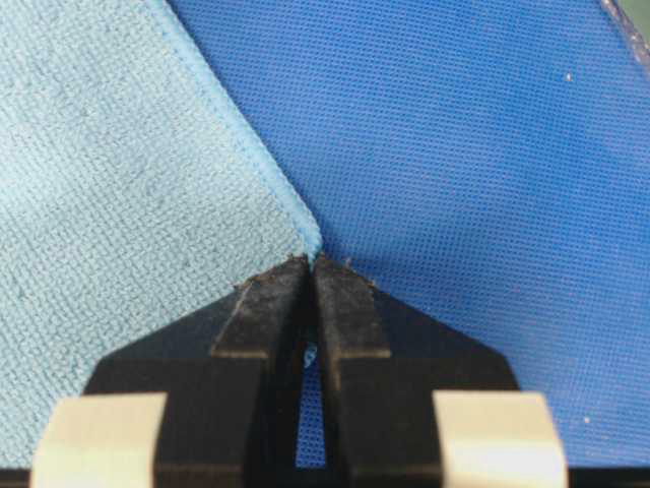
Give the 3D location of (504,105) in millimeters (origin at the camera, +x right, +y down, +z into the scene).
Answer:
(45, -37, 163)

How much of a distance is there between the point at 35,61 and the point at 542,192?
4.91 inches

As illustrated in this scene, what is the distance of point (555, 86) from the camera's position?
164 mm

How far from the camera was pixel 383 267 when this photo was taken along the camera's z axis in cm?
16.1

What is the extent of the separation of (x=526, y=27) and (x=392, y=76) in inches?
1.44

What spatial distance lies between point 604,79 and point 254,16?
89mm

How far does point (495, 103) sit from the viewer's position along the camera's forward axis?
16.3 centimetres

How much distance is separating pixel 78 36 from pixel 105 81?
12 millimetres

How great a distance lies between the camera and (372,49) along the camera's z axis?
0.533 ft

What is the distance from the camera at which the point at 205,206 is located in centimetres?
16.8

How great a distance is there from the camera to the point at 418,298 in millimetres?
163

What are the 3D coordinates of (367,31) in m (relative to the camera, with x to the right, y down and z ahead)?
(0.011, -0.055, 0.163)

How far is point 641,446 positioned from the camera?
0.514 feet

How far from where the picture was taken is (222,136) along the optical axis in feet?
0.558

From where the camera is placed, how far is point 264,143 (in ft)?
0.565

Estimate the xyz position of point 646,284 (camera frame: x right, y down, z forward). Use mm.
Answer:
(79, 7, 161)

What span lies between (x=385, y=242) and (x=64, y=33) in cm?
9.0

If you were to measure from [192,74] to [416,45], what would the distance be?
56 millimetres
